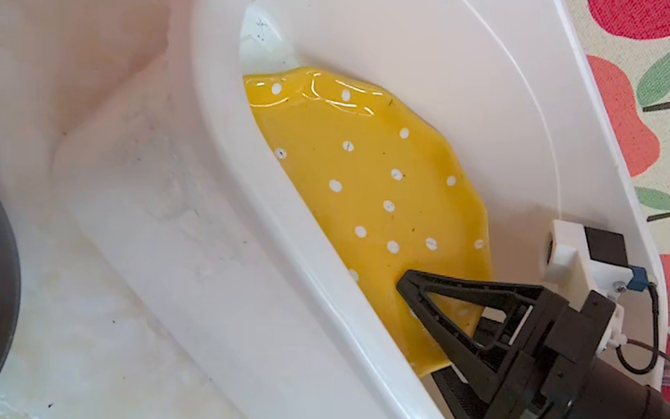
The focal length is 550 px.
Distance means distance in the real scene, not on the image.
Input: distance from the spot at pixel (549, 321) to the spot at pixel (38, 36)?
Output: 28.4 centimetres
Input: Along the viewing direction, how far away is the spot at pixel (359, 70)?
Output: 37.2 centimetres
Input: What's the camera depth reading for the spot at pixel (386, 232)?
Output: 35.0 centimetres
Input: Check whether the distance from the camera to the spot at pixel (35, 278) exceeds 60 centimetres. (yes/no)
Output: no
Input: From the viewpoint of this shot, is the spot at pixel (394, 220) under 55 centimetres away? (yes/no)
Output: yes
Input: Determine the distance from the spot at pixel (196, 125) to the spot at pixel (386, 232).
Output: 22.8 centimetres
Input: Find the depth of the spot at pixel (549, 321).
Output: 26.7 centimetres
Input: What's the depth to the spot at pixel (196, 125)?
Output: 13.4 centimetres
